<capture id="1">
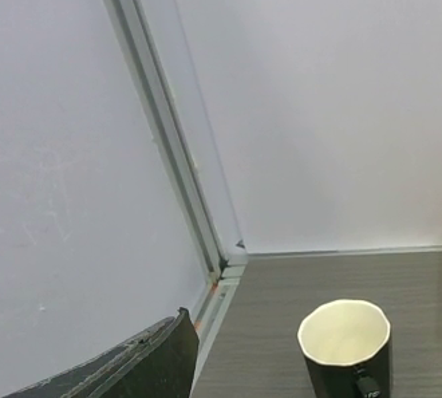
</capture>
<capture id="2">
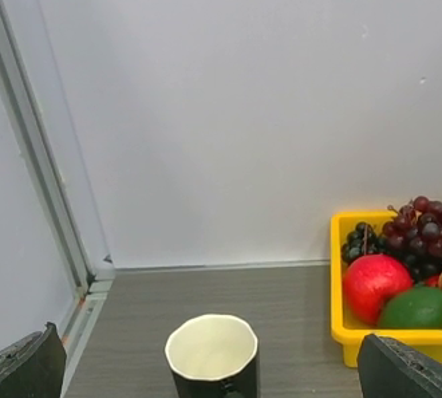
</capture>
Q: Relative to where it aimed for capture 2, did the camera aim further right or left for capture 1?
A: left
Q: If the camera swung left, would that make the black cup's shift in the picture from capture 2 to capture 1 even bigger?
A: yes
